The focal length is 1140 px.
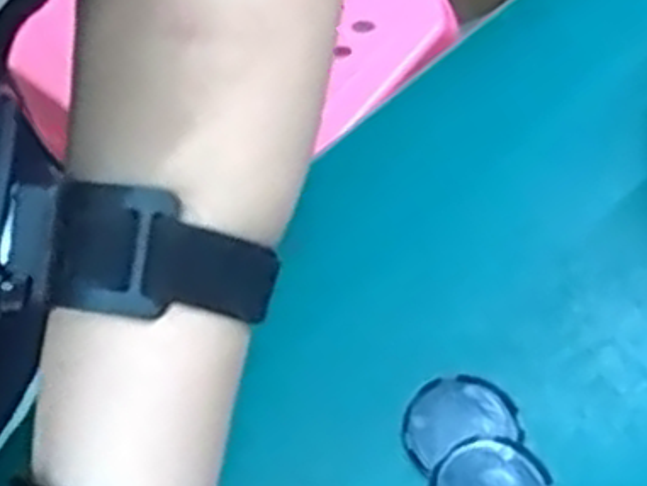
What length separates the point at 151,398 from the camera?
0.301 metres

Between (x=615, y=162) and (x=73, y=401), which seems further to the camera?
(x=615, y=162)

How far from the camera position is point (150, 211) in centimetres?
30.2

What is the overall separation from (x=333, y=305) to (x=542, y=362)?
0.319 ft

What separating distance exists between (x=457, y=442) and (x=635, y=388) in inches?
3.45

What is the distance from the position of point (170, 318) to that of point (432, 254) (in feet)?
0.837

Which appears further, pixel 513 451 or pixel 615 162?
pixel 615 162

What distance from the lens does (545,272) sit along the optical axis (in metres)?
0.542

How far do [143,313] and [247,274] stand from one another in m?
0.032

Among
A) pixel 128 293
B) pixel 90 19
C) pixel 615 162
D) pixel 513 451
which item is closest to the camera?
pixel 128 293

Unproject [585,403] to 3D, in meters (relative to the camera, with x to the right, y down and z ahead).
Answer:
(0.115, 0.071, 0.508)

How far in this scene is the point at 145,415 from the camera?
300 mm

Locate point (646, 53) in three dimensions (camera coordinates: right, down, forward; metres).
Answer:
(0.166, -0.097, 0.602)

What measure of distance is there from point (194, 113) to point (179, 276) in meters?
0.043

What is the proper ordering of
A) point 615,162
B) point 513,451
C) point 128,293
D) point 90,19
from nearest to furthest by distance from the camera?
point 128,293, point 90,19, point 513,451, point 615,162

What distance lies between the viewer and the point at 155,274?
0.982ft

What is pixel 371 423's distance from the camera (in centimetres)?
49.9

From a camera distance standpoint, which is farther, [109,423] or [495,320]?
[495,320]

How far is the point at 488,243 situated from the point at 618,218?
68 millimetres

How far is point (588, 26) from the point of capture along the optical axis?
61.1cm

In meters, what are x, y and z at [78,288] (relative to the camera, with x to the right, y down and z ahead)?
(-0.065, 0.012, 0.301)

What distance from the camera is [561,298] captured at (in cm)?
53.3

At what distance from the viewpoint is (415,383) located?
0.508 meters
